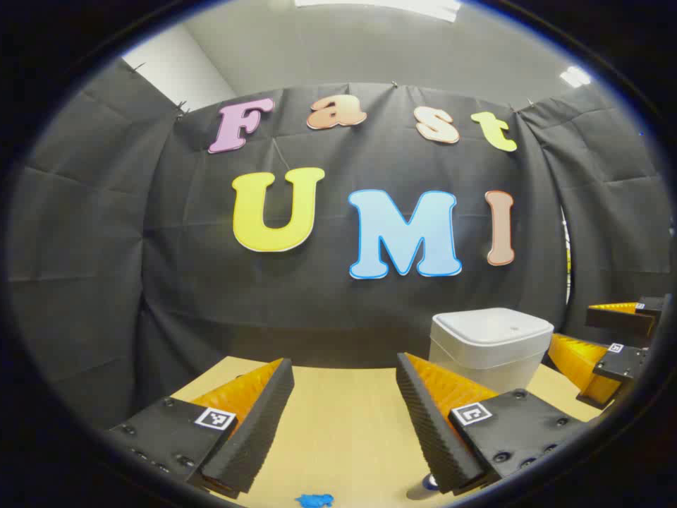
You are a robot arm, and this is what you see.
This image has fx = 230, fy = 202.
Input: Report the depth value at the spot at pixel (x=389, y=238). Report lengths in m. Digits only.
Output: 0.463
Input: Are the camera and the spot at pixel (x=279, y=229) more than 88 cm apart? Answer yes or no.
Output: no
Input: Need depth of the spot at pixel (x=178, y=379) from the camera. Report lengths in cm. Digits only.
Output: 51.5
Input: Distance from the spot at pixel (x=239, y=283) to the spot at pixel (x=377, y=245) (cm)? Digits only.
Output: 33.8
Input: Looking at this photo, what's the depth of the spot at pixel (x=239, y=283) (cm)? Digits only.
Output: 50.2
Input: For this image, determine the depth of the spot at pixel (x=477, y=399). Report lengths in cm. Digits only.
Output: 6.3
